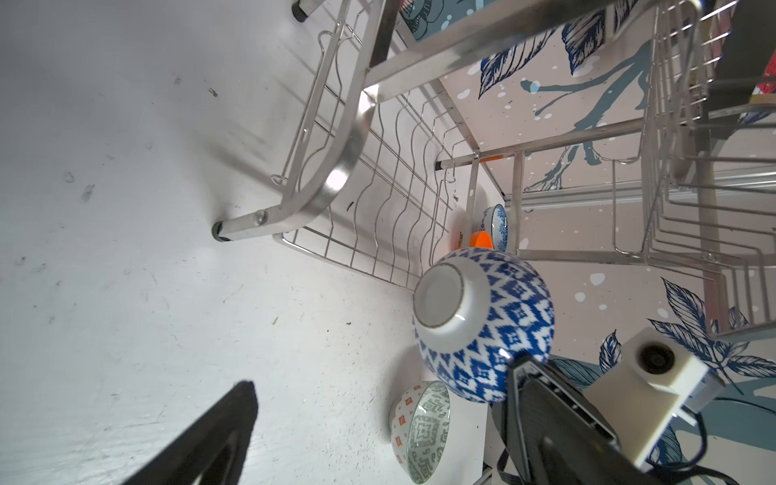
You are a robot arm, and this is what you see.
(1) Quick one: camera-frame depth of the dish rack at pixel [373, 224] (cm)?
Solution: 37.2 centimeters
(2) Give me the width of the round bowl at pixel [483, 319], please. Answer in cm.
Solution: 10.2 centimeters
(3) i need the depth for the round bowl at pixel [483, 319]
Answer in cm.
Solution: 18.0 centimeters
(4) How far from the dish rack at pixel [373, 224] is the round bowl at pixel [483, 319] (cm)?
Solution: 21.9 centimeters
